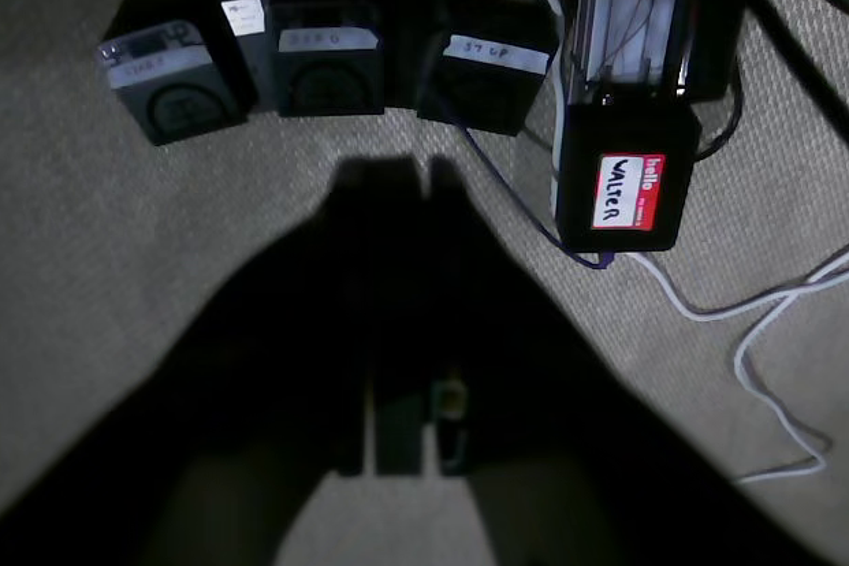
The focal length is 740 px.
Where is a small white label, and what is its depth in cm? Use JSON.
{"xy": [466, 48], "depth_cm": 58.4}
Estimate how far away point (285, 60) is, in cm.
59.4
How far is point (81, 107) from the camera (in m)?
0.658
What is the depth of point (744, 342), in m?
0.824
